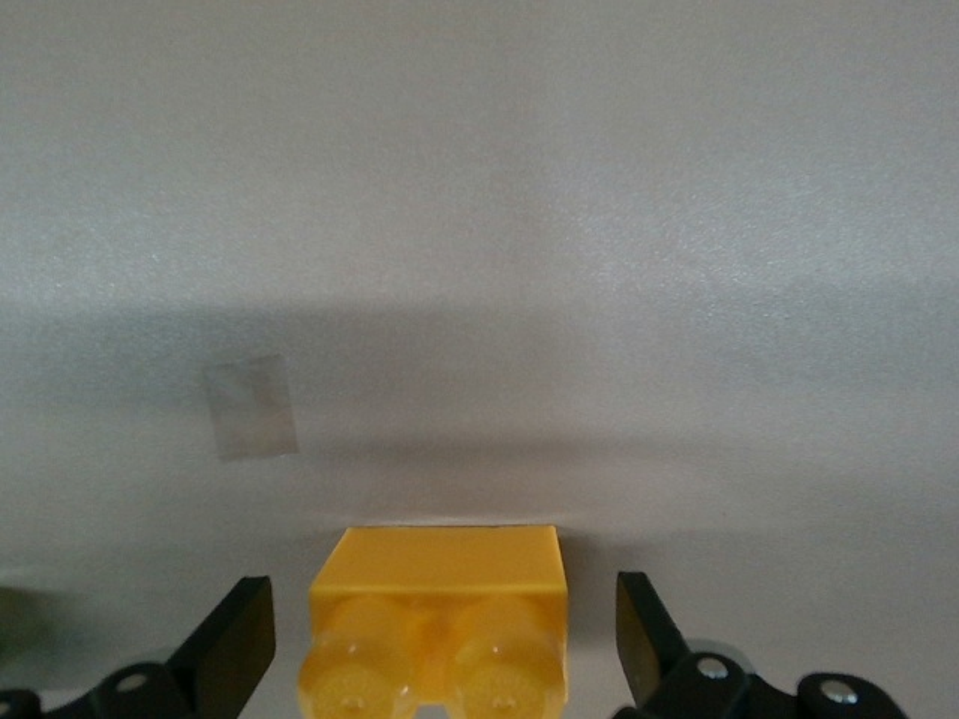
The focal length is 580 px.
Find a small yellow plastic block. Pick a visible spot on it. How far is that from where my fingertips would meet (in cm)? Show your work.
Where the fingertips would meet: pixel (447, 585), depth ~ 16.4 cm
Small yellow plastic block: pixel (430, 614), depth ~ 14.0 cm
Ahead = object depth - fingertip depth = 14.0 - 16.4 = -2.4 cm
Right of the fingertips ~ -0.3 cm
Down from the fingertips ~ -0.2 cm
Total distance = sqrt(ahead**2 + right**2 + down**2) = sqrt((-2.4)**2 + (-0.3)**2 + (-0.2)**2) = 2.4 cm
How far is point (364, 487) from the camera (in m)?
0.173
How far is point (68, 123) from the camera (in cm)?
16.0
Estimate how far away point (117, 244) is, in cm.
16.4
